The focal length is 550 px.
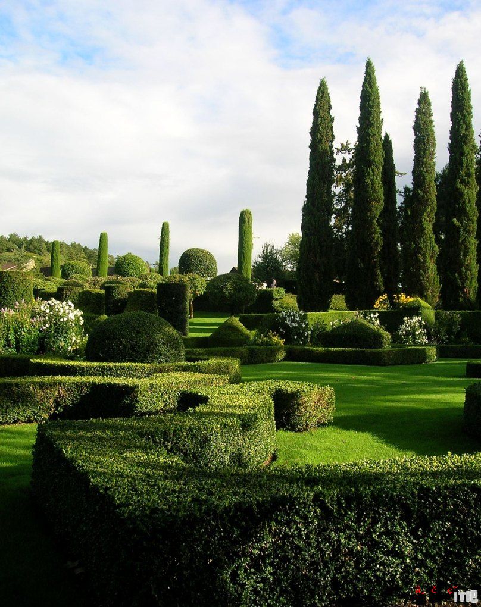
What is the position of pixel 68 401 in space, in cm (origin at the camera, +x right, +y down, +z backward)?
(-236, 135, -754)

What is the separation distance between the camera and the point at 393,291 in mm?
28750

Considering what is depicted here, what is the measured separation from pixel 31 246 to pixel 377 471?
79.7m

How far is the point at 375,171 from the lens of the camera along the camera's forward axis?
28.0 m

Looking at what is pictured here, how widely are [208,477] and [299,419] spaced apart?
404 centimetres

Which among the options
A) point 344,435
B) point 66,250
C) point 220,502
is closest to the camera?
point 220,502

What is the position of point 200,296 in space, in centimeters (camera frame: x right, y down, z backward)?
(-276, -48, -3812)

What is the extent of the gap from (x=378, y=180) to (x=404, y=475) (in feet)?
86.1

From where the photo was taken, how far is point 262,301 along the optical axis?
112 ft

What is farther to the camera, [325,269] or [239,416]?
[325,269]

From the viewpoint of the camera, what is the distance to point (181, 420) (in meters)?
5.12

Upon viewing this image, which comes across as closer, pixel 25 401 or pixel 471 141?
pixel 25 401

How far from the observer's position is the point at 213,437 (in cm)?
495

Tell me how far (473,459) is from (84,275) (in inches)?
1771

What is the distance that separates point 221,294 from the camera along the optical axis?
1259 inches

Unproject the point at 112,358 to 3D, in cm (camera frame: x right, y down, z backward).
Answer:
(-217, 93, -927)

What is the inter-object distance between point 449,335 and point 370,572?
65.4 ft

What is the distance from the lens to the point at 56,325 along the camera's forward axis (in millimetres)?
13156

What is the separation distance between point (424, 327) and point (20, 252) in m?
59.0

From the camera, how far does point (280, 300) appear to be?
31891 millimetres

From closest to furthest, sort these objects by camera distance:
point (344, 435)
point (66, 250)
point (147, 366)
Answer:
point (344, 435), point (147, 366), point (66, 250)

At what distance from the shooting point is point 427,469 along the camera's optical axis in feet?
12.9

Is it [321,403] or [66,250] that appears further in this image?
[66,250]
